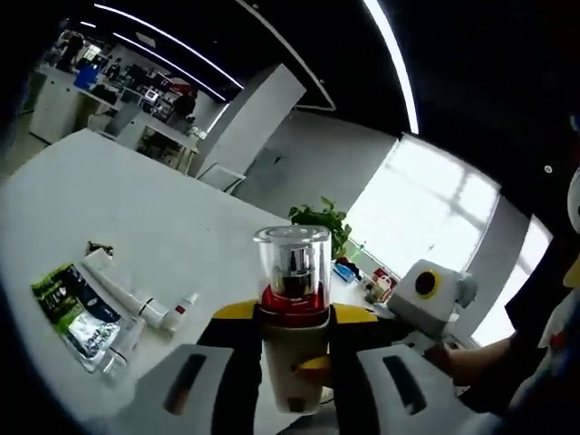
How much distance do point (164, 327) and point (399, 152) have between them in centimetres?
303.0

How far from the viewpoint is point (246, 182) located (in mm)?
3814

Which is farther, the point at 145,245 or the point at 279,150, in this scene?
the point at 279,150

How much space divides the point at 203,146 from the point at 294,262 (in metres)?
3.220

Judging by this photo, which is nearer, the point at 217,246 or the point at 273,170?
the point at 217,246

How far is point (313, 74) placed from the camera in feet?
7.811

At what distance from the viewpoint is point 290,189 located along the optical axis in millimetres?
3188

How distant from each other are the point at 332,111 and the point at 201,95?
4.059 meters

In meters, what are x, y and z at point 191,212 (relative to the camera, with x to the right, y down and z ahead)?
(-0.388, -0.019, 0.654)

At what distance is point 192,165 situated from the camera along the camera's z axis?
107.35 inches

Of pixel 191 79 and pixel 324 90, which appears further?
pixel 191 79

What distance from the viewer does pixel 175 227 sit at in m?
0.499

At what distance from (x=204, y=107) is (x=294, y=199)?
450.8 cm

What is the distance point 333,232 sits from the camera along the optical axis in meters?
0.998

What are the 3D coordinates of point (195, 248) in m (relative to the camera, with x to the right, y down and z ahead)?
(-0.280, 0.089, 0.488)

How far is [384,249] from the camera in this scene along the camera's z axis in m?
2.220

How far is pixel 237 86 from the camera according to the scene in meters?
4.246

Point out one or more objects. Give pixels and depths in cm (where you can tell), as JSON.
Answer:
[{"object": "potted plant", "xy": [322, 221]}, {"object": "red band", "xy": [180, 310]}, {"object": "white tube", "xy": [122, 288]}, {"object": "white table", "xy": [136, 208], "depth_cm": 41.9}, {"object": "cream bottle", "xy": [292, 367], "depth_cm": 8.2}, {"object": "clear cap", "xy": [292, 258]}]
